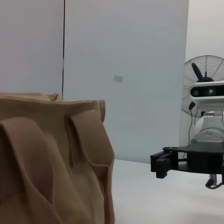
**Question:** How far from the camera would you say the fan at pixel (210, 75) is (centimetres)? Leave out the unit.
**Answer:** 240.2

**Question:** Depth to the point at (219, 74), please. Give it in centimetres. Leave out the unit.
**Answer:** 238.1

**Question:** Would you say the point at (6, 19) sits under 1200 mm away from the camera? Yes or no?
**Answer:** Yes

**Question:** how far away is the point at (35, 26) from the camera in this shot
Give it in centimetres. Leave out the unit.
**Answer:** 81.2

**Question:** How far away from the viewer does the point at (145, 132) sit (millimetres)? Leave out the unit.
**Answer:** 903

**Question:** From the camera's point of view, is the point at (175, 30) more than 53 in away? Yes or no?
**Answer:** No

